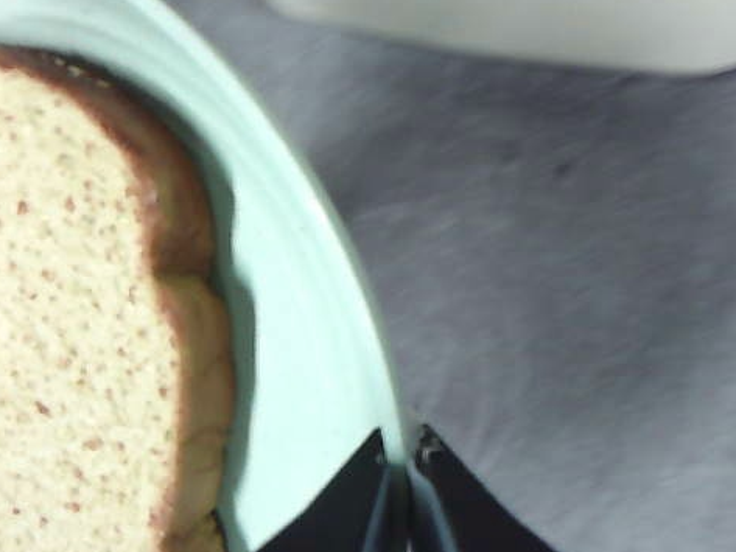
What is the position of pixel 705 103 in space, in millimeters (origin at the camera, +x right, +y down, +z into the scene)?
(134, -68, 277)

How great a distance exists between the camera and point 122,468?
16.0 centimetres

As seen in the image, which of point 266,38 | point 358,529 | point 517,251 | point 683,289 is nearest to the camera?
point 358,529

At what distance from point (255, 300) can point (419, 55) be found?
212 millimetres

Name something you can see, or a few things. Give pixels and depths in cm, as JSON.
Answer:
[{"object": "bread", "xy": [35, 314], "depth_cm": 16.4}]

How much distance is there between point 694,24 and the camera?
235mm

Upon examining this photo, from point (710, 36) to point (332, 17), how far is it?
15.9 centimetres

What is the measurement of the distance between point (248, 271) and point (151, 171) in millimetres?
28

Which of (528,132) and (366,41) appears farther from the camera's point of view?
(366,41)

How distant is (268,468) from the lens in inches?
6.40

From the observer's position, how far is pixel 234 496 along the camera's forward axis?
0.169 m

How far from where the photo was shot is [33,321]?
0.540 feet

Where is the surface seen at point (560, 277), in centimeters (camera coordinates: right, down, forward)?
(7.9, 0.1, 28.4)

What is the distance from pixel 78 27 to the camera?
15.8 centimetres

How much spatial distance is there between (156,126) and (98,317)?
0.043 meters

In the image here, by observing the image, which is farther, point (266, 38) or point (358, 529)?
point (266, 38)

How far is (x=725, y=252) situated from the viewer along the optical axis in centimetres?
26.2

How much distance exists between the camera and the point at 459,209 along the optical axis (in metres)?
0.308
